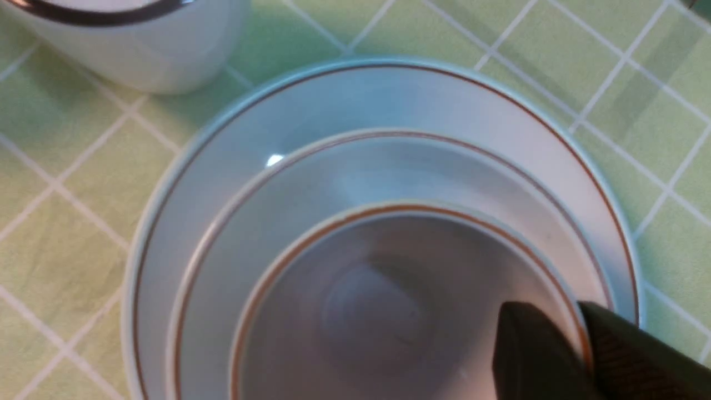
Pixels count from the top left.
**How far back from the lens is point (256, 313) (inches)?**
6

**Based on this photo, what's the distance between point (195, 374) and point (590, 32) (inches)?**
9

**Of point (195, 374) and point (590, 32), which one is farther from the camera?**
point (590, 32)

**Taking depth into account, what's the distance between point (256, 313) and point (143, 124) (inches)?**
4

**Is point (442, 46) set back farther from the camera than point (224, 339)?**
yes

**Compute the depth of point (349, 173) in camera coordinates. I need it in inches.**
8

**How far is point (224, 339) to point (442, 46) (inches)?**
6

**Give me the range from the camera to point (143, 124). I need it in inches.**
8

